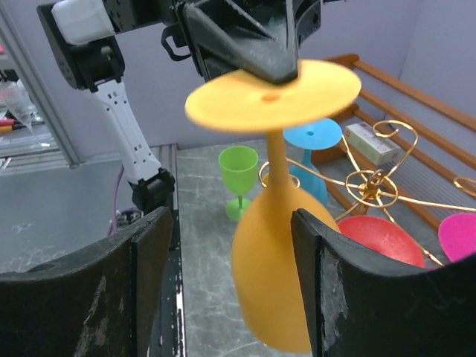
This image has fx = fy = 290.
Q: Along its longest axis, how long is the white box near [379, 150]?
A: 11.9 cm
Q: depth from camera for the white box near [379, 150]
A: 58.3 cm
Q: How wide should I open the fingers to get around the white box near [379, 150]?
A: 4.8 cm
